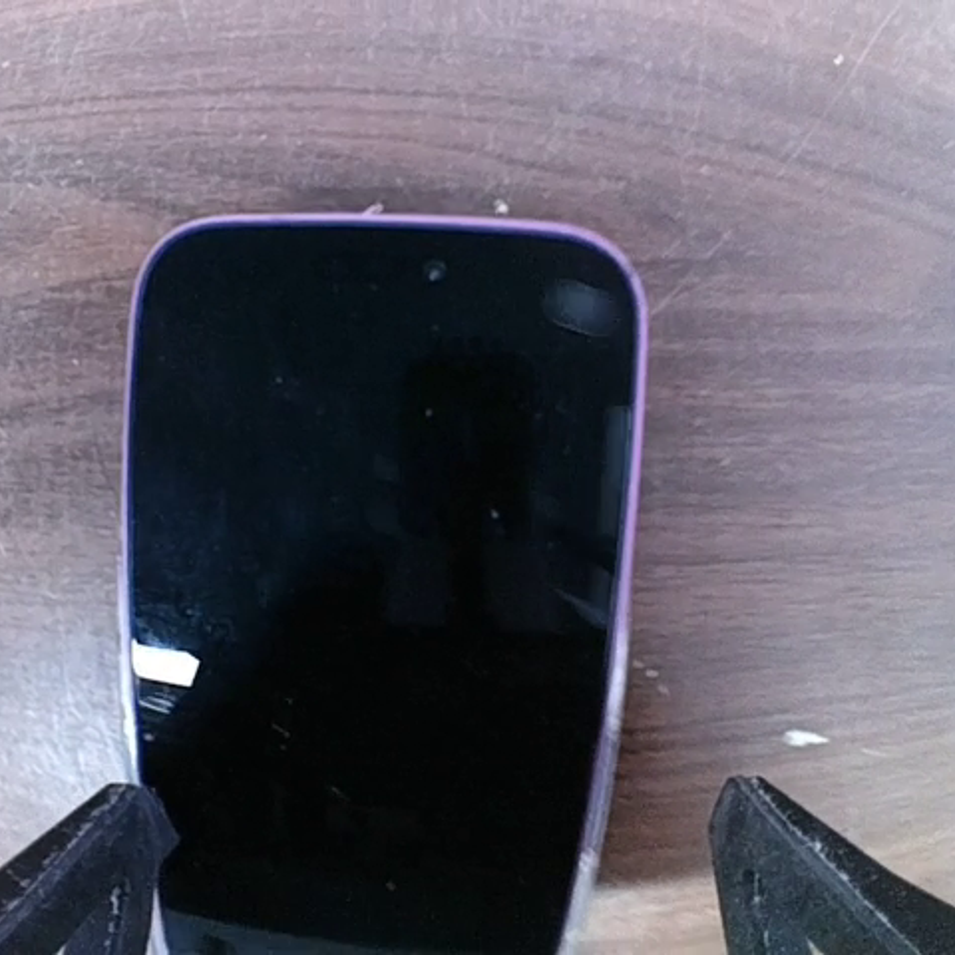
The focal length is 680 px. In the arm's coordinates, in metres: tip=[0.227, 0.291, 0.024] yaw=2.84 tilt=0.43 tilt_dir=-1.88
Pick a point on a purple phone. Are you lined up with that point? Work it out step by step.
Purple phone: pixel (384, 408)
Spot straight below the gripper: (438, 814)
Offset right in the picture ≈ -0.006 m
Offset up in the picture ≈ 0.063 m
Picture right, in the arm's axes = (cos(yaw), sin(yaw)) = (cos(2.84), sin(2.84)) = (-0.955, 0.297)
Picture up, in the arm's axes = (-sin(yaw), cos(yaw)) = (-0.297, -0.955)
Move = offset right × picture right + offset up × picture up = -0.006 × (-0.955, 0.297) + 0.063 × (-0.297, -0.955) = (-0.013, -0.062) m
New position = tip + move = (0.227, 0.291) + (-0.013, -0.062) = (0.214, 0.229) m
Distance to move = √((-0.013)² + (-0.062)²) = 0.063 m
Lined up (within 0.02 m)? 0.063 ≥ 0.02, so no
